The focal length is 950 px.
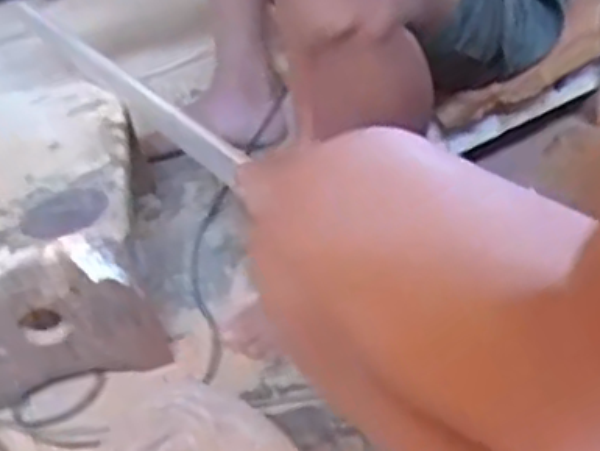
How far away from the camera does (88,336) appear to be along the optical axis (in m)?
1.06

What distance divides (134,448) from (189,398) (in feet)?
0.23

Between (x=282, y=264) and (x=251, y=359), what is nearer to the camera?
(x=282, y=264)

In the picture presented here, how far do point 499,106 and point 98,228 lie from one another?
49.3 cm

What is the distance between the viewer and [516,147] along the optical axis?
1300 mm

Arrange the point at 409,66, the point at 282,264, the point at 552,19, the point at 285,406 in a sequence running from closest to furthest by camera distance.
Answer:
the point at 282,264 → the point at 409,66 → the point at 285,406 → the point at 552,19

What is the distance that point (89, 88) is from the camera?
128.1cm

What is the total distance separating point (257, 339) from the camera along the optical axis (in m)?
1.08

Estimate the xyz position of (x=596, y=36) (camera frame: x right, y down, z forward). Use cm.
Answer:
(36.6, -23.3, 116.5)

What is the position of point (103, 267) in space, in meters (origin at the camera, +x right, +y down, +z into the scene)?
(-0.197, 0.045, 1.001)

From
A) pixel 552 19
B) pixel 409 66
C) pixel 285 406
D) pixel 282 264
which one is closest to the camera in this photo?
pixel 282 264

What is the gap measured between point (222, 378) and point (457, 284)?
68.9 cm

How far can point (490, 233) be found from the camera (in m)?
0.42

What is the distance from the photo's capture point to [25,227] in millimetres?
1028

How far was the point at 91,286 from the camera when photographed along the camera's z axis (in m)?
1.01

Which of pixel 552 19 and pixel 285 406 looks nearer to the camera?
pixel 285 406

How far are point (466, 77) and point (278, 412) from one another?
0.42m

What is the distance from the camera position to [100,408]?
3.464 feet

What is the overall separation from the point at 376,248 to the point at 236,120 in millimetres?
957

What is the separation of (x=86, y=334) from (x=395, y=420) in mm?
691

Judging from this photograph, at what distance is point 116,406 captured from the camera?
1.04m

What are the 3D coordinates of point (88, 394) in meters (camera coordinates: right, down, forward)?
(-0.234, 0.189, 1.085)
